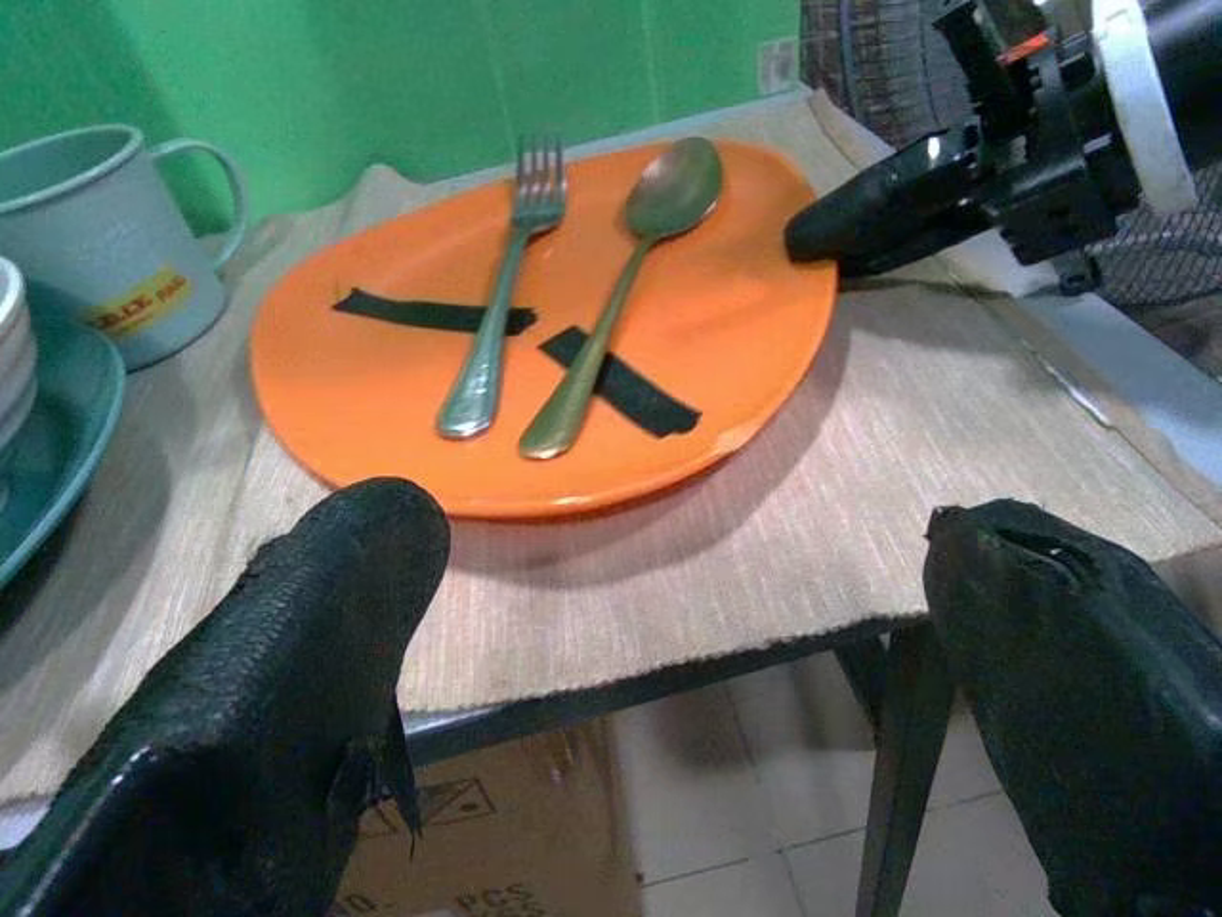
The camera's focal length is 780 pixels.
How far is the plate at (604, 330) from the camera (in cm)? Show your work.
True span ≈ 19.8 cm
Opposite edges: (269, 426), (833, 265)
Apparent span = √((833 − 269)² + (426 − 265)²) = 587 px
Distance = focal length × true span ÷ apparent span = 780 × 19.8 ÷ 587 = 26.3 cm
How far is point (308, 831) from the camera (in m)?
0.07
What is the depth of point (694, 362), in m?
0.26
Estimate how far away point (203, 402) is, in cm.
30.4
